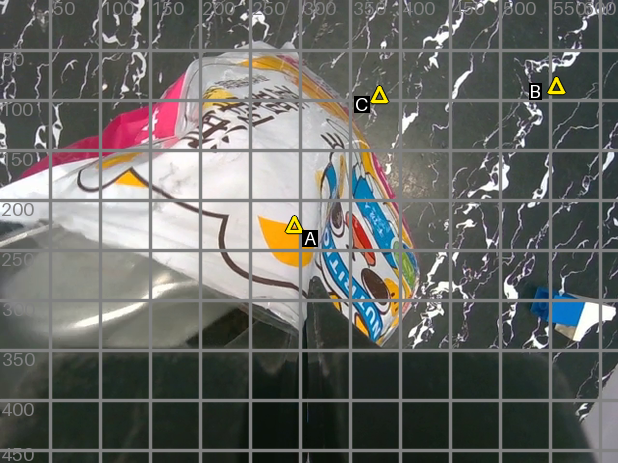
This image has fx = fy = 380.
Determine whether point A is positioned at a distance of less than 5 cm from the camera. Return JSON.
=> {"answer": false}
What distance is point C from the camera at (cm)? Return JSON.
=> {"answer_cm": 41.0}
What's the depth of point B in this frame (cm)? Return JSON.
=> {"answer_cm": 41.7}
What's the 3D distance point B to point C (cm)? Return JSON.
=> {"answer_cm": 20.0}
